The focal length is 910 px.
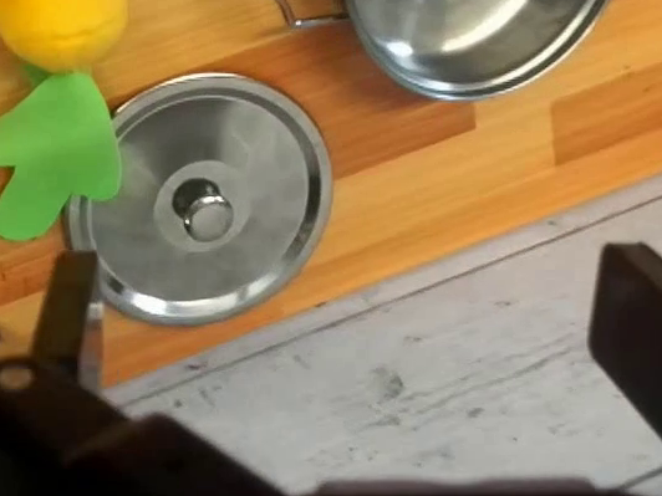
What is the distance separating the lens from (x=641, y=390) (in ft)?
0.513

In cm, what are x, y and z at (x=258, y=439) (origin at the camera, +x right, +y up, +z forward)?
(-2.5, -6.4, 31.1)

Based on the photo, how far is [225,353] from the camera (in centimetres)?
34.9

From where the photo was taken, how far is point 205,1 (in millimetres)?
294

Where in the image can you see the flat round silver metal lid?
(214,169)

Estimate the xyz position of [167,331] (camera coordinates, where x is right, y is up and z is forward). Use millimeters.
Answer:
(-62, -31, 342)

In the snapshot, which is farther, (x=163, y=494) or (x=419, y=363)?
(x=419, y=363)

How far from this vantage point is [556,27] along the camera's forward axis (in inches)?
12.31

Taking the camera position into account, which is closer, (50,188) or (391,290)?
(50,188)

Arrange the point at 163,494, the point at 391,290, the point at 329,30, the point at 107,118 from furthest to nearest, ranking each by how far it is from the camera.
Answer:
the point at 391,290
the point at 329,30
the point at 107,118
the point at 163,494

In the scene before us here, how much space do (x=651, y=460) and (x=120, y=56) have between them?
0.655 ft

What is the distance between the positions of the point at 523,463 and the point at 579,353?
4.9 cm

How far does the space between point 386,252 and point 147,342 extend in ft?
0.323

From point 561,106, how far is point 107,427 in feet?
0.973

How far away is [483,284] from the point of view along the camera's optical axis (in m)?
0.354

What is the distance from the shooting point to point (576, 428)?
0.960 ft

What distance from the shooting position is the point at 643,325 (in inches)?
6.10

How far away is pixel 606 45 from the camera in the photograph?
1.174 feet
